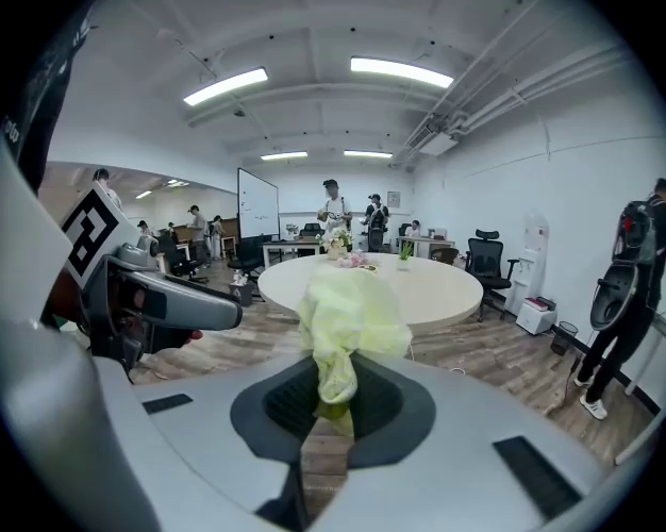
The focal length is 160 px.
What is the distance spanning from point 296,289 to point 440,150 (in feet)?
15.462

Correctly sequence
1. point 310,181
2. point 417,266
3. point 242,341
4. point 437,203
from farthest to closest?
point 310,181 → point 437,203 → point 242,341 → point 417,266

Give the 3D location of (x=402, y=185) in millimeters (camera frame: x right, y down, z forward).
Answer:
(2428, -2834, 5056)

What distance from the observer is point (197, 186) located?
132.73 inches

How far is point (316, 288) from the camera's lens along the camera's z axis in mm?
112

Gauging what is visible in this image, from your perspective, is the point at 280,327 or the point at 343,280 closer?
the point at 343,280

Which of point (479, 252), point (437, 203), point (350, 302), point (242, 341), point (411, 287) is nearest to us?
point (350, 302)

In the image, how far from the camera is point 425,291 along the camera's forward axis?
18.58 inches

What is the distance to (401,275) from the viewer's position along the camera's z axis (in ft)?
2.149

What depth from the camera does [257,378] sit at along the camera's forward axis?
2.37 inches

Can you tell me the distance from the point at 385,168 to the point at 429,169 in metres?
1.521

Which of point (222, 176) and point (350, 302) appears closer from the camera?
point (350, 302)

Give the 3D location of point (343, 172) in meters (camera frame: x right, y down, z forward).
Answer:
(0.327, -3.121, 4.965)

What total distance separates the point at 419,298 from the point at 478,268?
90.62 inches

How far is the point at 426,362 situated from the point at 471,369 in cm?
38.4

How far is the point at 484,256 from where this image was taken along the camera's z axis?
178.1 centimetres

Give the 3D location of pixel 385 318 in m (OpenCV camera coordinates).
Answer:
(0.038, 0.038, 0.109)

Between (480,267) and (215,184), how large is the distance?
6.175 m

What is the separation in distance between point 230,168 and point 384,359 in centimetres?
605.9

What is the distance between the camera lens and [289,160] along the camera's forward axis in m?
4.757

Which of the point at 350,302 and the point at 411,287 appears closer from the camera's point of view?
the point at 350,302

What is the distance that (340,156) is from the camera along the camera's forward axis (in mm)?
4667

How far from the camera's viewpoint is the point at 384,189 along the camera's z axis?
5.083 meters
